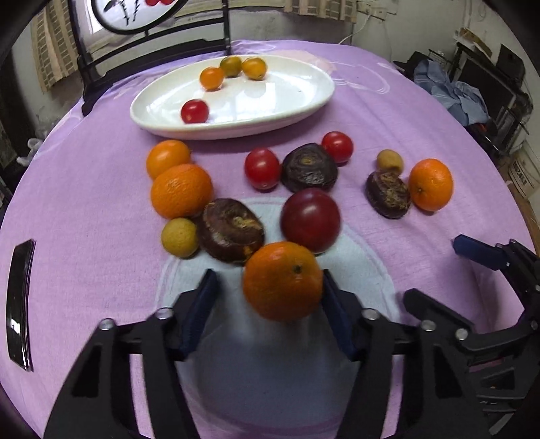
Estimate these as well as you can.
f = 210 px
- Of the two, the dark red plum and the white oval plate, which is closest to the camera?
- The dark red plum
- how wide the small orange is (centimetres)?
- Roughly 4.1 centimeters
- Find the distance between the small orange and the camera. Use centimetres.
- Roughly 9.3 centimeters
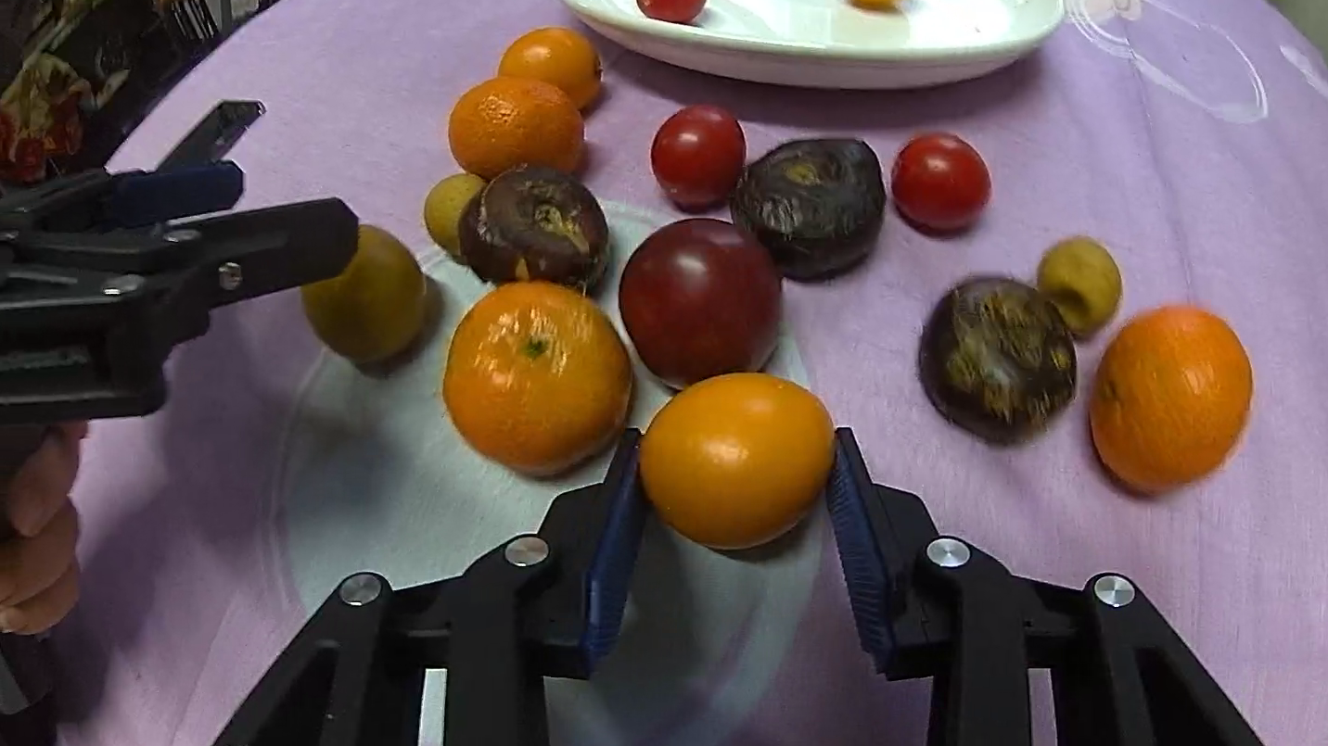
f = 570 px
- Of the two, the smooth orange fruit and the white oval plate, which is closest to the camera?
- The smooth orange fruit
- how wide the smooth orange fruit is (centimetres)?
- Roughly 3.7 centimeters
